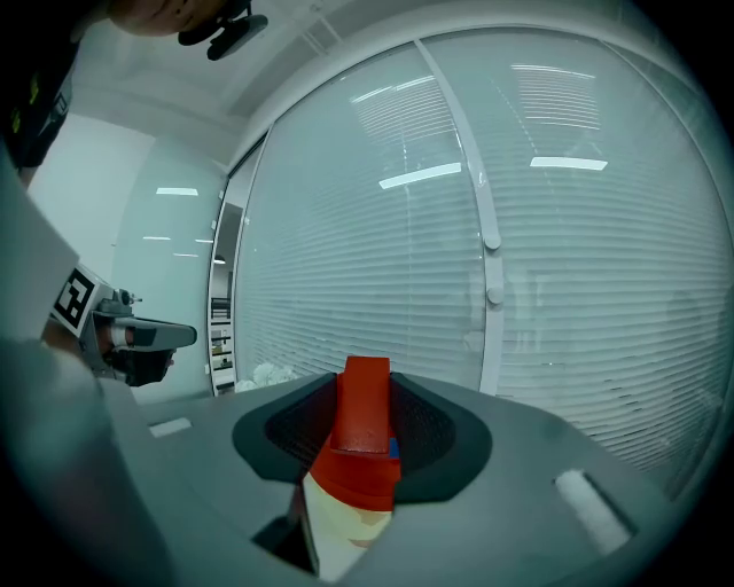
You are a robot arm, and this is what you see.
In the real scene, point [336, 291] and point [367, 300] are separated by 0.099 m, point to point.
The distance between the camera and point [501, 244] comes out to 0.263 m.
Taking depth into account, point [237, 279] and point [293, 319] are 0.551 m apart.
Point [501, 244] lies at a distance from point [312, 360] of about 0.554 m.
Point [367, 300] appears at a camera distance of 0.407 m.
From the viewpoint of this photo, point [445, 239] is 0.324 m away.
